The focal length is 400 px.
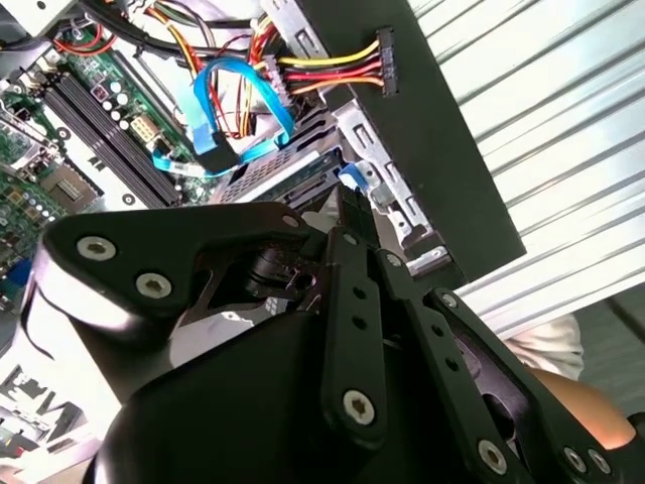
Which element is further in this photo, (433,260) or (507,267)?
(507,267)

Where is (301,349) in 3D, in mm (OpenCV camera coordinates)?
(-4, 22, 80)

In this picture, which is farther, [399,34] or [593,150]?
[593,150]

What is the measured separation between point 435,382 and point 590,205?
1.324 ft

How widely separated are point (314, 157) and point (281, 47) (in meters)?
0.06

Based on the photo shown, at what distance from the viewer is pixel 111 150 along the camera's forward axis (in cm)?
34.0

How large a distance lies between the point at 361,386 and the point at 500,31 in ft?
1.11

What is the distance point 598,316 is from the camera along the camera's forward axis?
1622 mm

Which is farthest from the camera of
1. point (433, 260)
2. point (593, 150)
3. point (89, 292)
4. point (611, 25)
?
point (593, 150)

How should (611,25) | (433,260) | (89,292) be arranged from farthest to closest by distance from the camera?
(611,25) → (433,260) → (89,292)

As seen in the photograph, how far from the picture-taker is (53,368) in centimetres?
7.4

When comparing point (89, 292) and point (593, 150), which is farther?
point (593, 150)

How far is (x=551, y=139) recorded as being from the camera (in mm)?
361

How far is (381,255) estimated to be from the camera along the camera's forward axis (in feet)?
0.42

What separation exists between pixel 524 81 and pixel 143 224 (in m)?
0.35

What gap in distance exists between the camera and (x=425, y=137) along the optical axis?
0.598ft

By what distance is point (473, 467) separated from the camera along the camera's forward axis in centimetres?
6.3

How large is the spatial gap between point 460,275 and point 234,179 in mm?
166

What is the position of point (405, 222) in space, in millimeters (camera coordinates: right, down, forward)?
(47, -10, 221)

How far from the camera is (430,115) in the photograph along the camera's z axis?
0.18 meters

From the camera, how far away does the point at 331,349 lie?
72 millimetres

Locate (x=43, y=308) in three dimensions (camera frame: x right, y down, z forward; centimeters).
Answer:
(-4.9, 1.2, 6.9)
